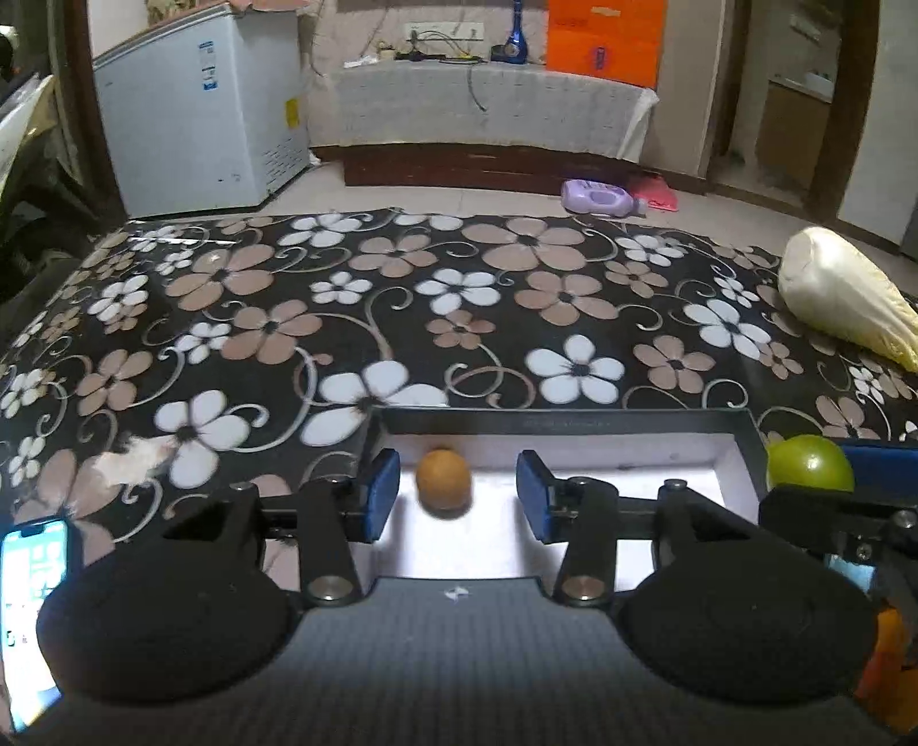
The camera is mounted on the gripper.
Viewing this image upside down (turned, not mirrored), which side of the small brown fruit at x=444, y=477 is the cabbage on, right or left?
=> left
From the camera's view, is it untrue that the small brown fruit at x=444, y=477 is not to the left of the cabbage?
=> yes
